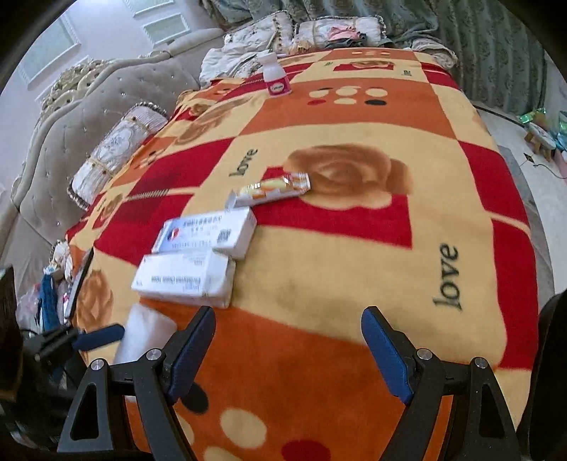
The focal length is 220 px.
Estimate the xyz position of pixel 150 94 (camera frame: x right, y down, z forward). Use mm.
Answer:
(-817, -957, 876)

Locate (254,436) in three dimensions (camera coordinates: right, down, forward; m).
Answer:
(-0.022, 0.128, 0.111)

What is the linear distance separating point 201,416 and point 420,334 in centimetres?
17.1

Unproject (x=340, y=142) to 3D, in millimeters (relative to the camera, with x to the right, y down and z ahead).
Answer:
(66, -132, 234)

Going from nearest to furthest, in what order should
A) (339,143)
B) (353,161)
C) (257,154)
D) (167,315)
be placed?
(167,315)
(353,161)
(339,143)
(257,154)

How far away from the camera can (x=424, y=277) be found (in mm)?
133

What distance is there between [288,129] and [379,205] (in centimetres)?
19.2

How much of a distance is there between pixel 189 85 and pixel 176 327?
1.654 m

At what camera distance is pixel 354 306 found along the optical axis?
0.140m

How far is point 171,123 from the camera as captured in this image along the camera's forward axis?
677mm

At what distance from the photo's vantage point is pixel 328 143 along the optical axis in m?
0.239

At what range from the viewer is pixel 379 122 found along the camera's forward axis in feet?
0.775

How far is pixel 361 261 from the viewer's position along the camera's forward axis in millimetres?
155

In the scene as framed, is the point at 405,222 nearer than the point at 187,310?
Yes

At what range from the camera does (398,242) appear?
15.3 cm

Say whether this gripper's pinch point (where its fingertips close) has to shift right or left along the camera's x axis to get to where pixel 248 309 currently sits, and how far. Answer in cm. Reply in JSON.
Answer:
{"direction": "left", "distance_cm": 3.0}

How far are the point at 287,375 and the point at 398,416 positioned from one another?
0.080 metres

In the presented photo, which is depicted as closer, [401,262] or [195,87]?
[401,262]

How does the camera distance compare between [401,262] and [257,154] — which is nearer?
[401,262]

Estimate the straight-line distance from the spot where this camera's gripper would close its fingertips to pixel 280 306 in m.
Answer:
0.029

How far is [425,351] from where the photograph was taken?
6.9 cm

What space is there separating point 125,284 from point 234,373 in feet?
0.661

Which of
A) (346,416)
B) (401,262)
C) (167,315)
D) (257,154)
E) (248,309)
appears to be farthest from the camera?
(257,154)

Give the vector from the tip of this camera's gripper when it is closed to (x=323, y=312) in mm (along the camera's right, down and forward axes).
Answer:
(25, 5, 17)

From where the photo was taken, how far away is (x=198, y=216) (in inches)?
8.43

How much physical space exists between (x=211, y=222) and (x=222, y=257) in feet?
0.148

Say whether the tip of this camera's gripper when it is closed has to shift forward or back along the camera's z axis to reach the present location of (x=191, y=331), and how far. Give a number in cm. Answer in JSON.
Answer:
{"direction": "back", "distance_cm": 4.0}
